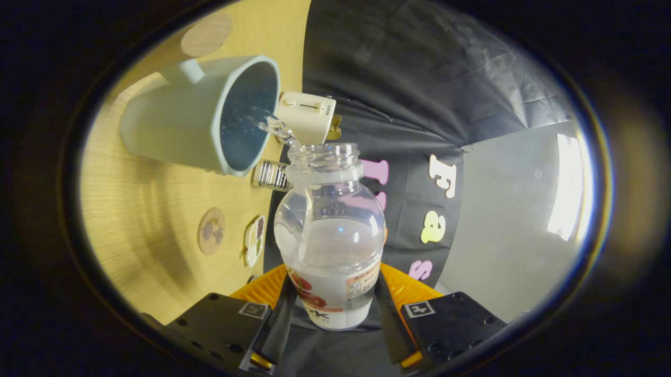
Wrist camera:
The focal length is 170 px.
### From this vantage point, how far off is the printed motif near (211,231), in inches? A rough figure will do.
about 8 in

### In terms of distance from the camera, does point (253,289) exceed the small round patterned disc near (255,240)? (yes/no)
no

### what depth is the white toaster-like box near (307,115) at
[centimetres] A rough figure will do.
about 40 cm

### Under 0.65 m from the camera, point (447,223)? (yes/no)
no

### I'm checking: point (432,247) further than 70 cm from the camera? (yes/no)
yes

